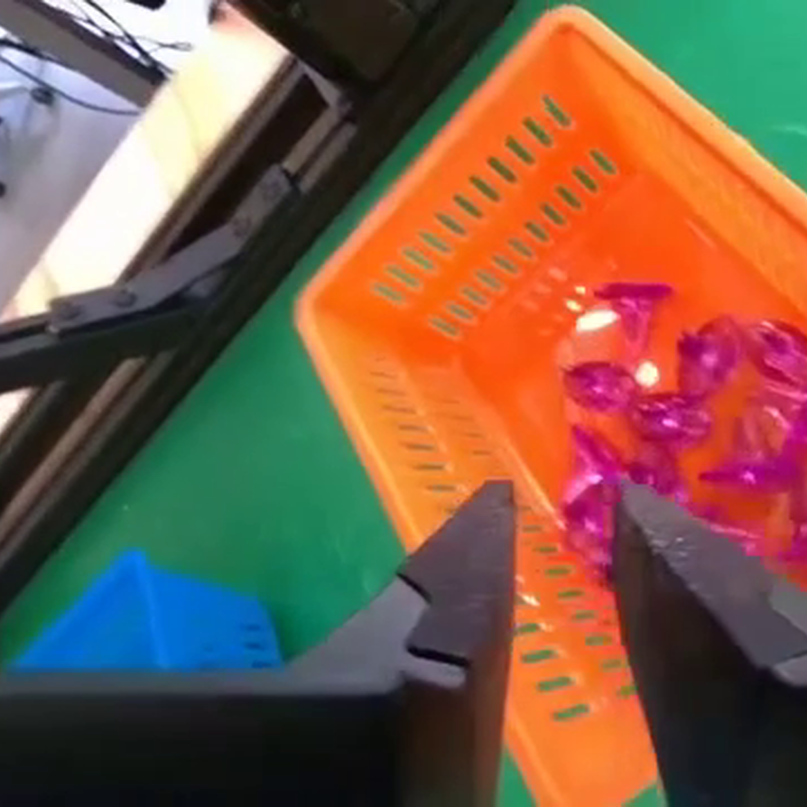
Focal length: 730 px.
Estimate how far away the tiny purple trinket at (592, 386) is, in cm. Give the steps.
Real size ~ 2.2 cm
Edges: (566, 386), (637, 386)
Size in the image = 637 - 566 = 71 px
Distance = focal length * real size / size in the image = 730 * 2.2 / 71 = 22.6 cm
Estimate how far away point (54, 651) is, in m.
0.250
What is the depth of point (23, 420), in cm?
37.4
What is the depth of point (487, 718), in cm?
7.2
